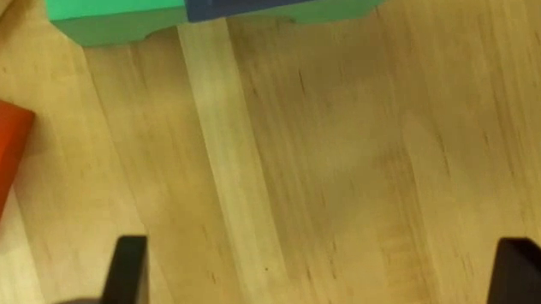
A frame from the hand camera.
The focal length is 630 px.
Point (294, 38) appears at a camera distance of 341 mm.
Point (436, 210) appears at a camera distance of 352 mm.
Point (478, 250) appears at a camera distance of 356 mm.
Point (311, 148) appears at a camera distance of 343 mm.
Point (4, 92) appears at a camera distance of 324 mm.
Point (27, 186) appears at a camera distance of 326 mm.
